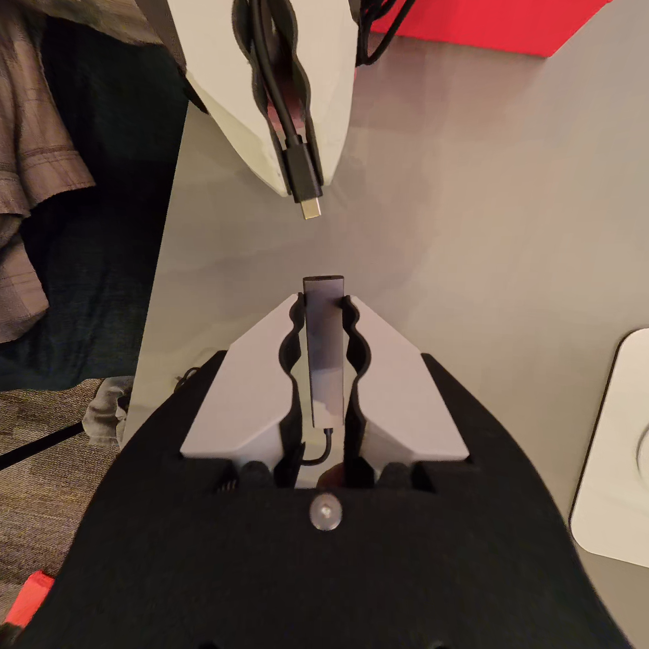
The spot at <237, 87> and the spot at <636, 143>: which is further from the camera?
The spot at <636, 143>.
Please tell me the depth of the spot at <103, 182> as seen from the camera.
Around 29.3 cm.
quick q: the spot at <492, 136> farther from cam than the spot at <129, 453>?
Yes.
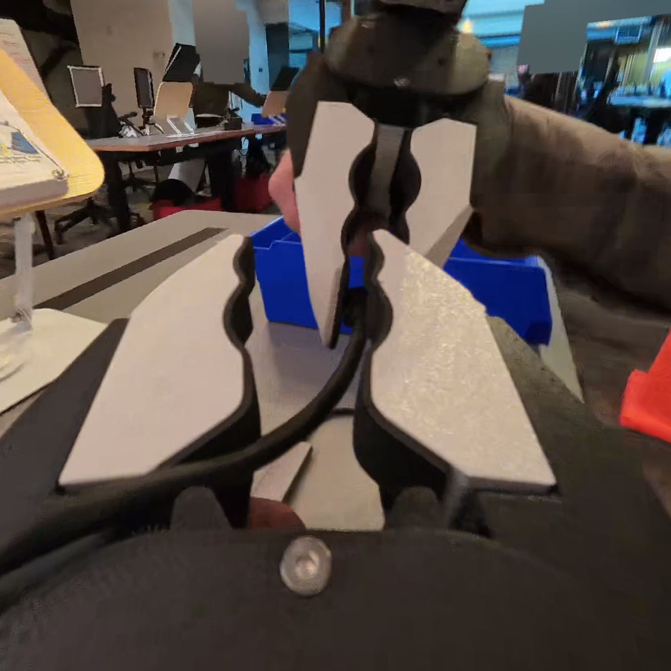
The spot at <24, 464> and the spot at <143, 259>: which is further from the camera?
The spot at <143, 259>.
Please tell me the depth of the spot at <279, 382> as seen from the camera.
Around 38.8 cm.
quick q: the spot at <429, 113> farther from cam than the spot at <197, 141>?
No.
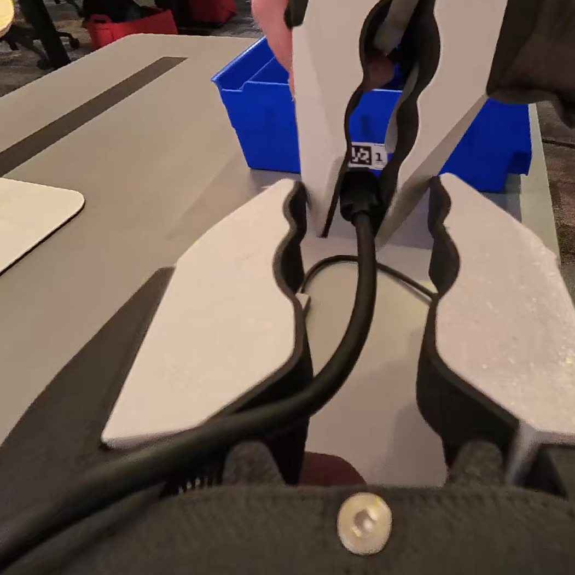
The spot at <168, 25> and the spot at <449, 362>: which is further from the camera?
The spot at <168, 25>.
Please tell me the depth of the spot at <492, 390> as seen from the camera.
Around 6.6 cm.
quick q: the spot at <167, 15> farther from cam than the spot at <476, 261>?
Yes.
